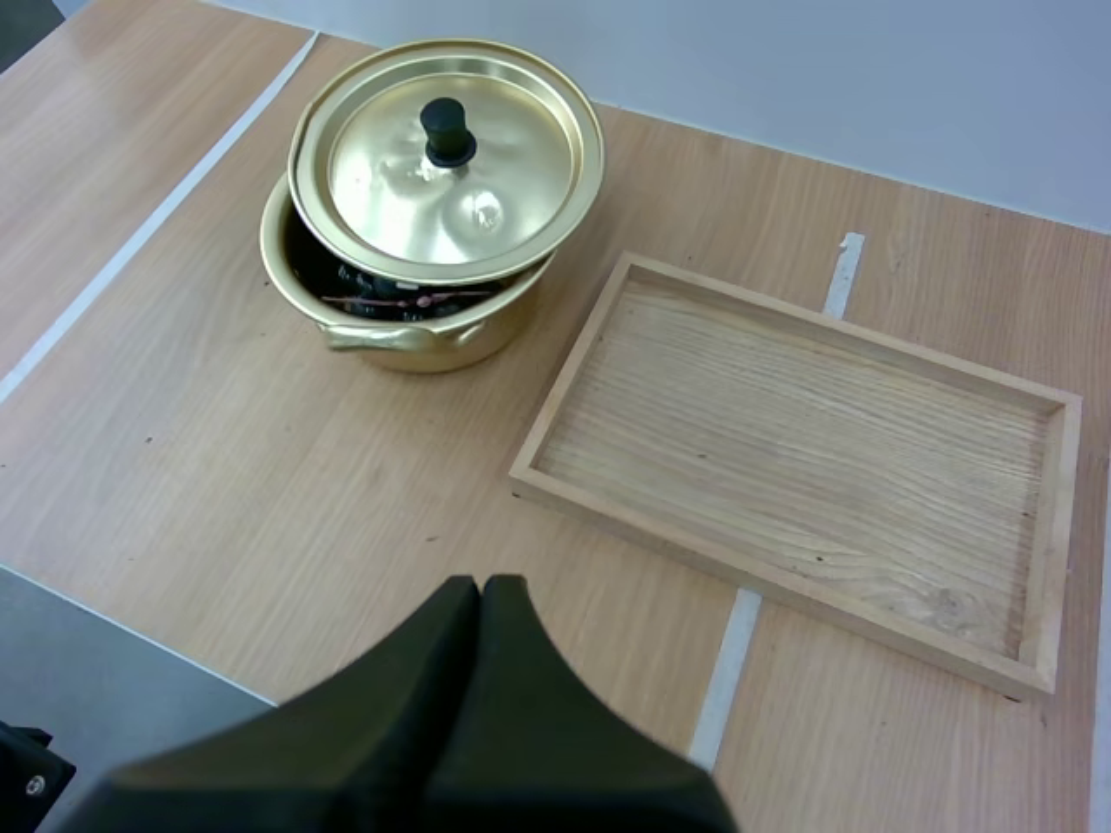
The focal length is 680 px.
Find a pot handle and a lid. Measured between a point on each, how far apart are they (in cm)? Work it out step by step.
Pot handle: at (403, 339), depth ≈ 30.5 cm
Lid: at (448, 157), depth ≈ 34.9 cm
Gap in the image plane ≈ 10.1 cm
Depth gap = 34.9 - 30.5 = 4.4 cm
Distance = √(gap in the image plane² + depth gap²) = √(10.1² + 4.4²) = 11.0 cm
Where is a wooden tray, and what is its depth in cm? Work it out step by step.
Pixel: (877, 481)
Edges: (572, 353), (1067, 555)
Apparent size = √((1067 - 572)² + (555 - 353)²) = 535 px
Actual size ≈ 26.1 cm
Depth = focal length × actual size / apparent size = 680 × 26.1 / 535 = 33.2 cm
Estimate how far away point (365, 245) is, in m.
0.333
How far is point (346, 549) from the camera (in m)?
0.350
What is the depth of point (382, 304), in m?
0.342
